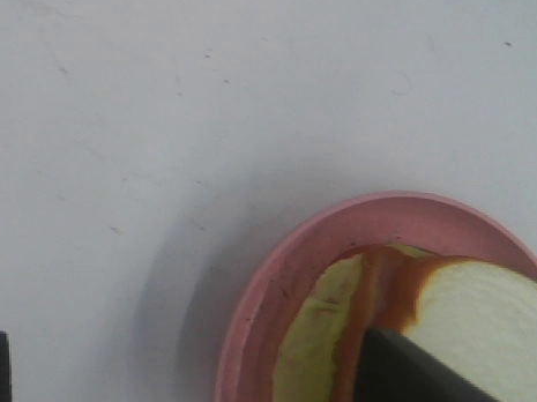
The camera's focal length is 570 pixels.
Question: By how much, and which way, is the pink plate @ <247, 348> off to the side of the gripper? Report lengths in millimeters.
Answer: 33 mm to the right

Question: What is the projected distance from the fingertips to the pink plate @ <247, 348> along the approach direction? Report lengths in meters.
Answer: 0.134 m

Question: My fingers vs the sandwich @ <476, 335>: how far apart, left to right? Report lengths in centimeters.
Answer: 13.5 cm to the right

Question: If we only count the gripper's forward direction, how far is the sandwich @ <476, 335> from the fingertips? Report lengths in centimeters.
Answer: 12.5 cm

